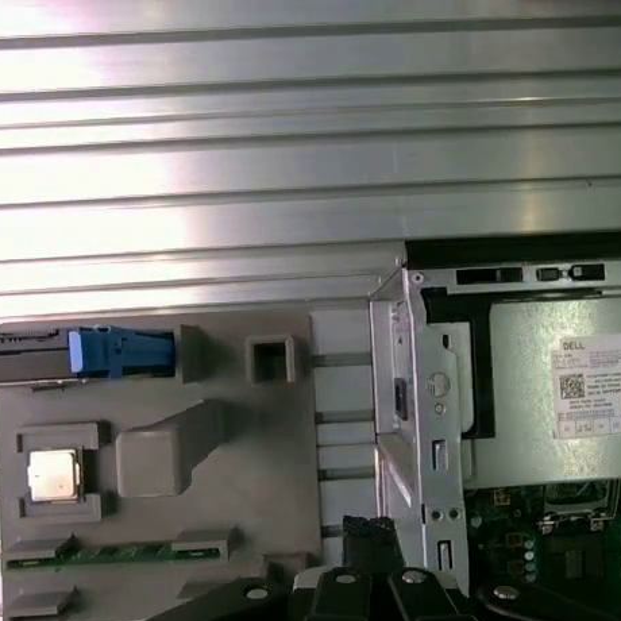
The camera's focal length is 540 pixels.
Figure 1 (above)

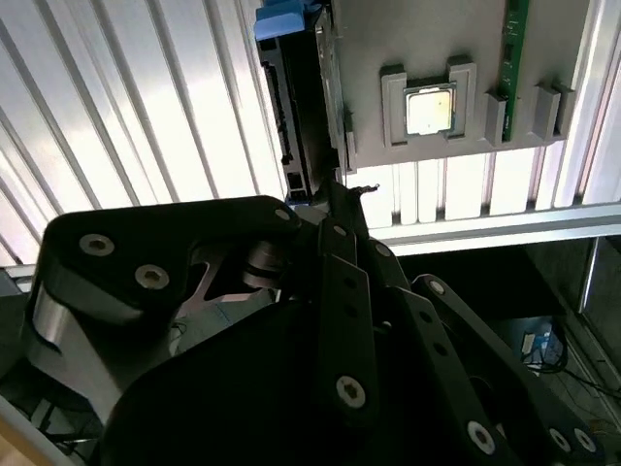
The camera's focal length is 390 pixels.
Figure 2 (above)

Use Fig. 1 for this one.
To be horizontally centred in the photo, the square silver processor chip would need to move right.
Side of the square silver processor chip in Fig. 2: right.
